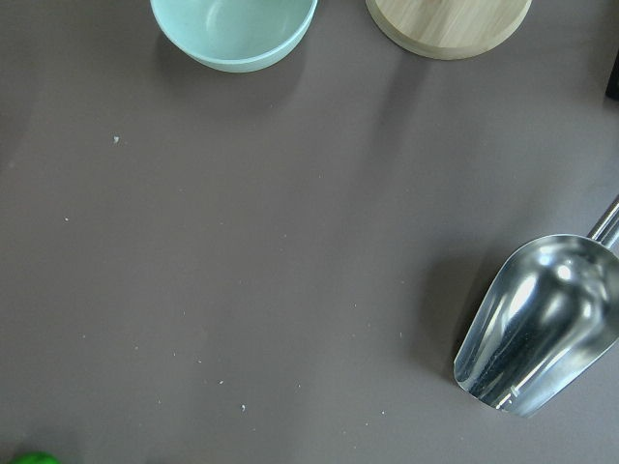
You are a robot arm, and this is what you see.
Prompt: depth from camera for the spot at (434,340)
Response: Approx. 36.8 centimeters

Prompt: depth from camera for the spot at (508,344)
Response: Approx. 34.5 centimeters

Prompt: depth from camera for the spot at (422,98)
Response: Approx. 39.1 centimeters

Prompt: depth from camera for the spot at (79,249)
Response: Approx. 38.8 centimeters

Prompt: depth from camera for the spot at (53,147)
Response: Approx. 40.0 centimeters

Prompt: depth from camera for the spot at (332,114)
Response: Approx. 39.3 centimeters

